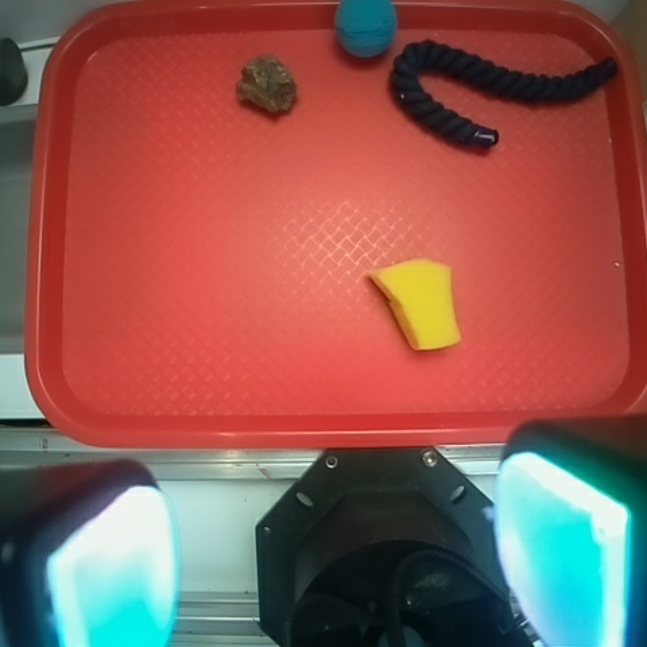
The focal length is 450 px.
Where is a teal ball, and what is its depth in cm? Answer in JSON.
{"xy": [365, 24], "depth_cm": 26.7}
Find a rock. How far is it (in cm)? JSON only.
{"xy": [266, 84], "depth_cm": 27.4}
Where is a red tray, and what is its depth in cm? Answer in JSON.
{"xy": [337, 425], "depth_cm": 27.5}
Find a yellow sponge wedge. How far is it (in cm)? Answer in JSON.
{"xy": [419, 303], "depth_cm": 27.1}
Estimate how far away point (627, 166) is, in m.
0.290
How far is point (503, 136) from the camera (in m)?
0.295
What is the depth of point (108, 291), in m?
0.285
